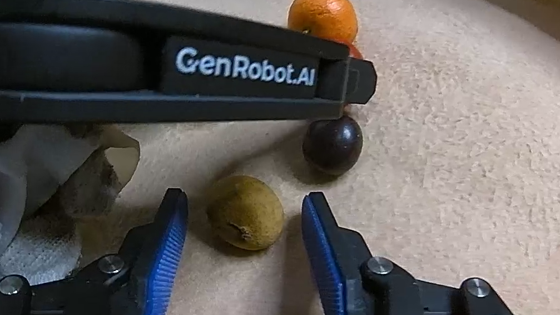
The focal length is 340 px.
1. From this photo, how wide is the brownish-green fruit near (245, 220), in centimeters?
Somewhere near 2.8 cm.
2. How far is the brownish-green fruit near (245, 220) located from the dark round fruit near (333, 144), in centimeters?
About 4.4 cm.
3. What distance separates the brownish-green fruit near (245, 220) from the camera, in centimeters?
Estimated at 11.2 cm.
